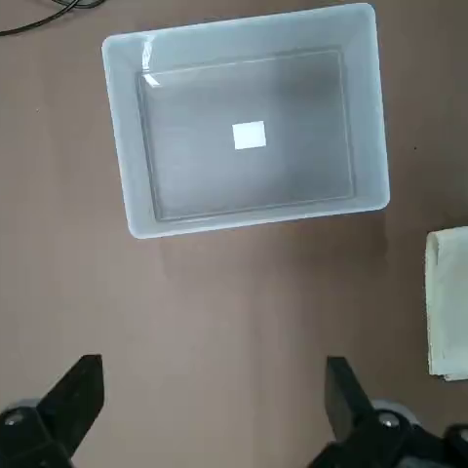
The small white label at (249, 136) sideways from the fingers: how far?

right by 1.9 centimetres

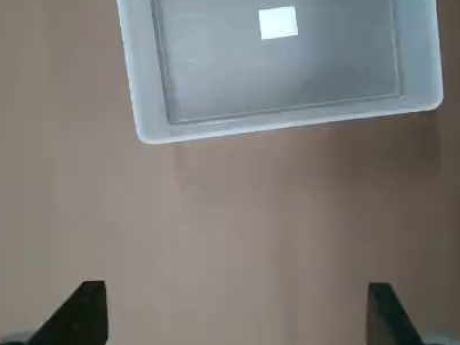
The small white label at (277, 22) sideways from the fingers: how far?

right by 1.9 centimetres

